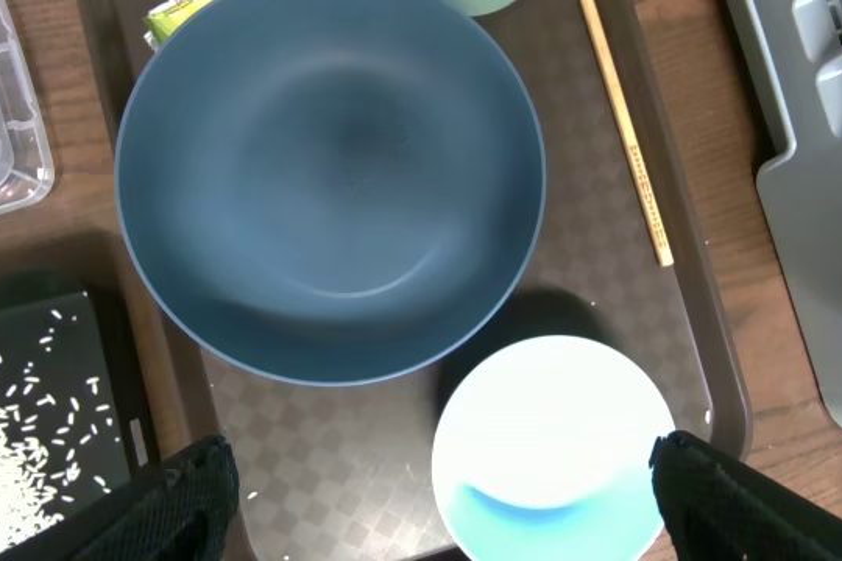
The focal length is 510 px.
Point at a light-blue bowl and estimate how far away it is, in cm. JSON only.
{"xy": [555, 429], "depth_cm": 28.2}
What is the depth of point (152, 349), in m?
0.27
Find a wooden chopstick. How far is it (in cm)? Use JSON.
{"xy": [626, 142], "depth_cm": 29.6}
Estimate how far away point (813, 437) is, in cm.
30.0
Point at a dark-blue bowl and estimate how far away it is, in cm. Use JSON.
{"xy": [331, 187], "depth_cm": 28.3}
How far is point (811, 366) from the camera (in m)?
0.30
